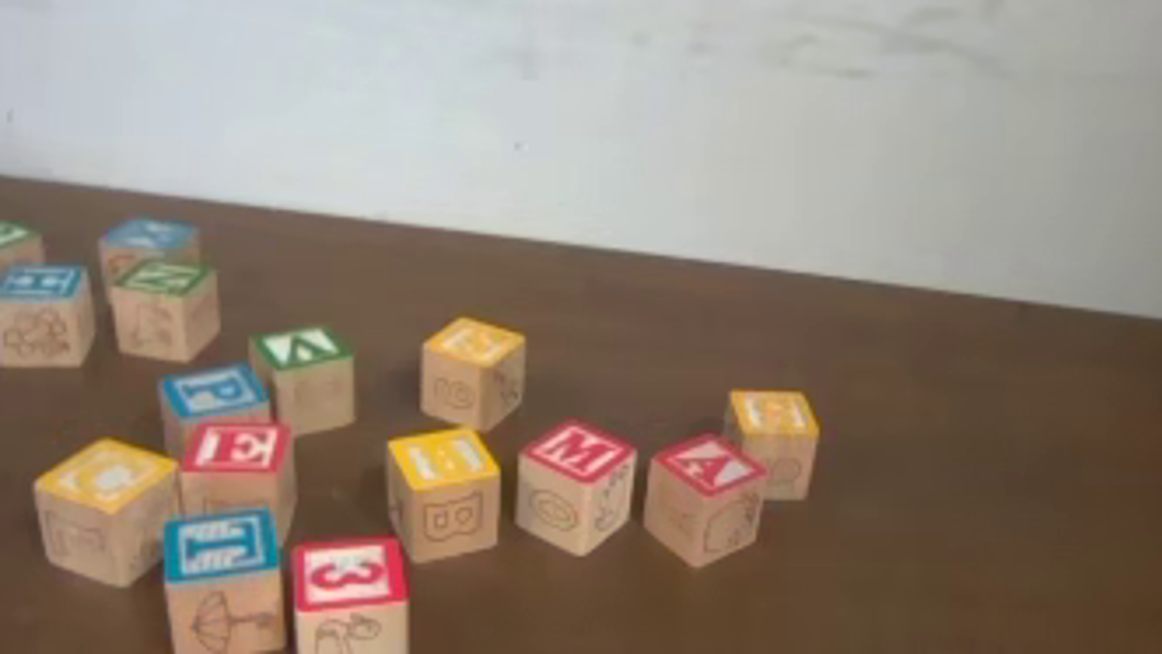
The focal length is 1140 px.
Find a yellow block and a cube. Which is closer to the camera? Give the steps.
Yellow block: pixel (439, 459), depth ≈ 38.2 cm
Cube: pixel (355, 603), depth ≈ 31.6 cm
Compare the depths: 31.6 < 38.2
Closer to the camera: cube
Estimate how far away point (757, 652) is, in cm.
36.5
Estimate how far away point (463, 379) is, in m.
0.445
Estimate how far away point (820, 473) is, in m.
0.463
